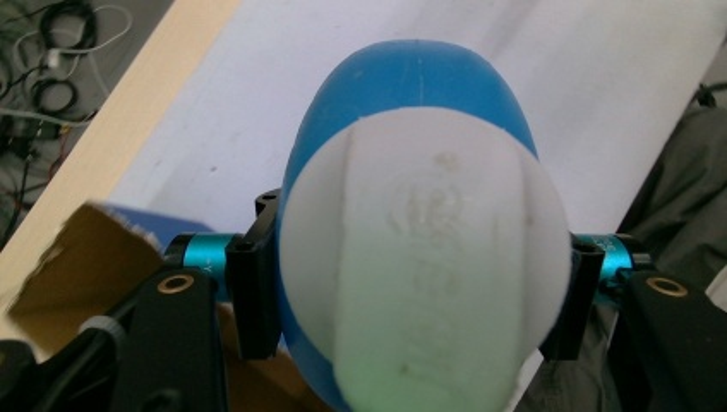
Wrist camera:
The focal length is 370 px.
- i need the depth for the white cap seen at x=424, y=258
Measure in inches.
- 2.2 in.
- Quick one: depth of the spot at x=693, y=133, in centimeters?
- 42.7 cm.
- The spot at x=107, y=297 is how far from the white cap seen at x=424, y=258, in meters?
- 0.384 m.
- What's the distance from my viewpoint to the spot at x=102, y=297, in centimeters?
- 33.5 cm.
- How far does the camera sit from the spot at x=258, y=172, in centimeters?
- 42.5 cm.
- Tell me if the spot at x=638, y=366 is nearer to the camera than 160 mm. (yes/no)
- Yes.
